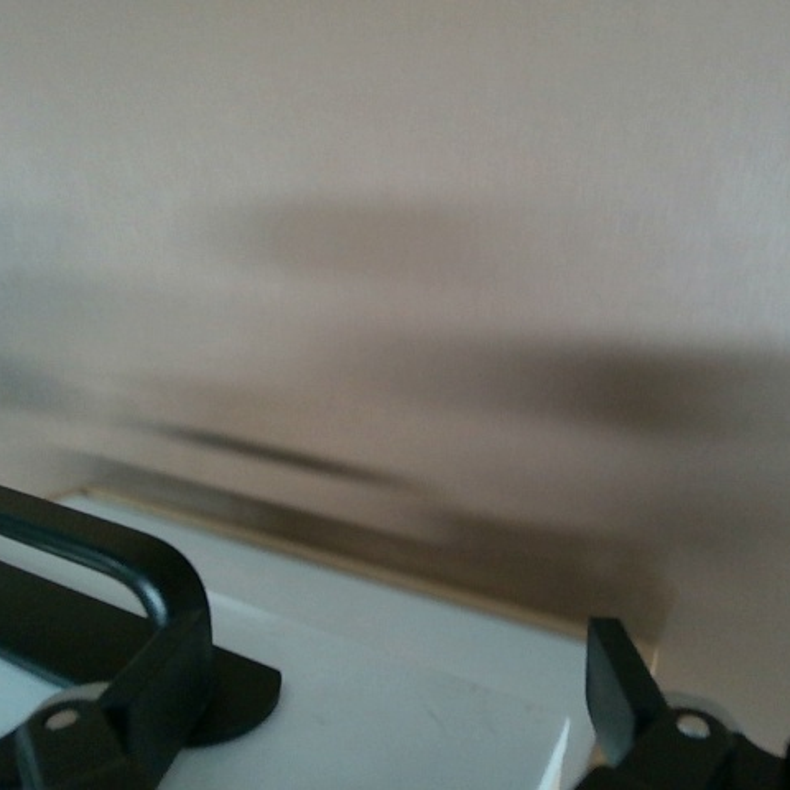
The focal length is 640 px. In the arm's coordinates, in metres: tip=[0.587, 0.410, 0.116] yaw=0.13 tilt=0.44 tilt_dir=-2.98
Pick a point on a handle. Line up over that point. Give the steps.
Handle: at (165, 599)
Where the gripper would land: (536, 505)
Gap right in the image ≈ -0.046 m
Gap up in the image ≈ 0.014 m (measured in the arm's xy plane; from this camera angle, the point appears below the landing spot)
Image right, in the arm's axes = (cos(yaw), sin(yaw)) = (cos(0.13), sin(0.13)) = (0.992, 0.130)
Image up, in the arm's axes = (-sin(yaw), cos(yaw)) = (-0.130, 0.992)
Move = gap right × image right + gap up × image up = -0.046 × (0.992, 0.130) + 0.014 × (-0.130, 0.992) = (-0.047, 0.008) m
Goal = tip + move = (0.587, 0.410) + (-0.047, 0.008) = (0.540, 0.418) m
Distance to move = √((-0.047)² + 0.008²) = 0.048 m
Already lined up (within 0.02 m)? 0.048 ≥ 0.02, so no
